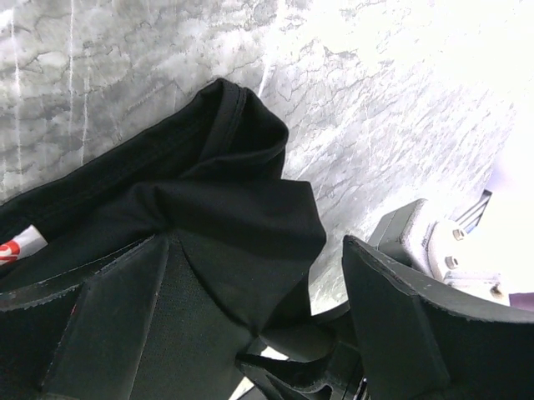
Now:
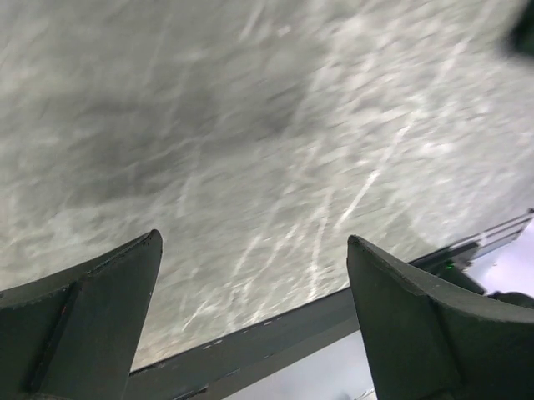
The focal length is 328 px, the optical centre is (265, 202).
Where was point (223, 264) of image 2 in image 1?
out of view
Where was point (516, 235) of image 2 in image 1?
[478, 220]
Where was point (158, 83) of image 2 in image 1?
out of view
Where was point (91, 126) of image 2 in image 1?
out of view
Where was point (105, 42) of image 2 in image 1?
out of view
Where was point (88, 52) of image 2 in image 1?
out of view
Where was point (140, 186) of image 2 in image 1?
out of view
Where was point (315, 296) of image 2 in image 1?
out of view
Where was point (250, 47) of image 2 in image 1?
out of view
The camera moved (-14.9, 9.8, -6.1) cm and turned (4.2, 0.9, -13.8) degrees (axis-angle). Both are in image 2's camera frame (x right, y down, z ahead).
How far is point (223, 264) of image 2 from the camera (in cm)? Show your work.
Same point in image 1: out of view, so can't triangulate
Depth by eye ≈ 23.9 cm
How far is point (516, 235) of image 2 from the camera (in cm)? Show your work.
Same point in image 1: (478, 220)
Lens distortion: small
Without the rotation = (478, 220) rotated by (-4.2, -0.9, 13.8) degrees = (460, 294)
Parallax in y = 294 - 235 = 59 px
Pixels from centre = 294 - 202 = 92 px
Depth = (focal length × move down - pixels from centre × move ahead) / parallax = (328 × 9.8 - 92 × (-6.1)) / 59 = (3214.4 - (-561.2)) / 59 = 3775.6 / 59 = 64.0 cm
